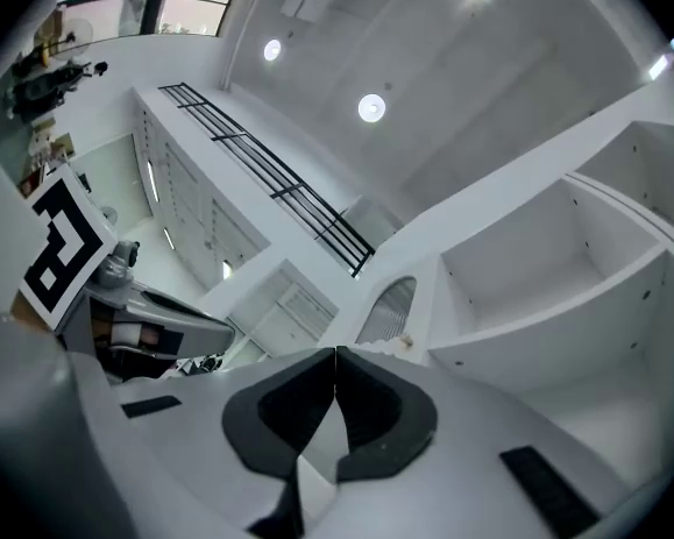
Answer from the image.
1. Which is closer: pixel (276, 299), pixel (343, 288)?
Pixel (343, 288)
2. how far behind pixel (437, 222), depth-wise, is pixel (227, 356) in meters?
About 4.20 m
3. what depth is pixel (246, 218) at
Give it in meters.
About 1.70 m
4. Is pixel (349, 232) more than 1 m from where the picture was taken?
Yes
5. depth of pixel (479, 121)
Give it in meters.
About 2.46 m
